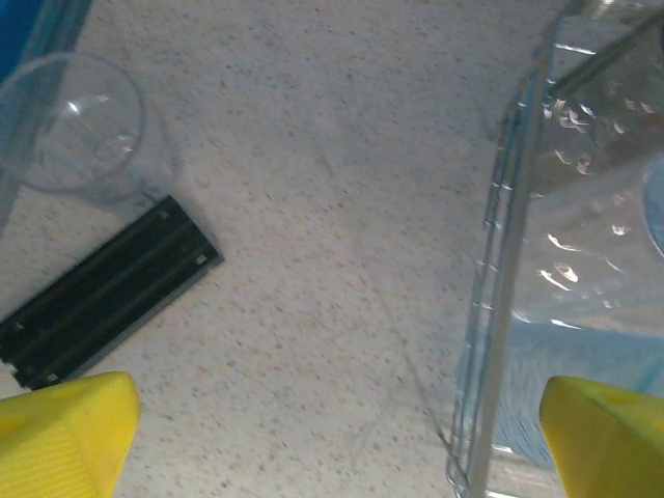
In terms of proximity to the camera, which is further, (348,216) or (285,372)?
(348,216)

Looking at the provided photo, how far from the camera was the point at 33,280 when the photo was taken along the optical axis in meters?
0.288

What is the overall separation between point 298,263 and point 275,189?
60mm

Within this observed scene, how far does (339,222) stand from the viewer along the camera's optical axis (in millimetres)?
310

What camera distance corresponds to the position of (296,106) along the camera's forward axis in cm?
32.5

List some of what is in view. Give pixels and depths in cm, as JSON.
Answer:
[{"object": "black ridged strip", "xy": [105, 296], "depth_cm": 27.3}]

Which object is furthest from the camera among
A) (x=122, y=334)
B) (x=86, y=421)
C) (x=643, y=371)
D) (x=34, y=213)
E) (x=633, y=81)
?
(x=34, y=213)

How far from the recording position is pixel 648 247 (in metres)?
0.156

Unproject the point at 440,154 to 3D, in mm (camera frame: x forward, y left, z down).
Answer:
(325, -87, -76)

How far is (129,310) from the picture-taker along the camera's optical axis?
0.899 feet

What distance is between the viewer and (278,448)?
0.915 ft

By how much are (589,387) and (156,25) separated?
0.382 m

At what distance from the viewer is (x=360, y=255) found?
30.6cm

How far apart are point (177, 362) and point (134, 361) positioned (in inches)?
1.20

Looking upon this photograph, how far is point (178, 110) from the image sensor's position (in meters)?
0.318

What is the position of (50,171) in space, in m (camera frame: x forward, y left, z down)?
(0.299, 0.211, -0.057)

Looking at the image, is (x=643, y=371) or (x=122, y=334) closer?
(x=643, y=371)

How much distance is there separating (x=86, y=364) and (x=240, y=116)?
21.2 centimetres
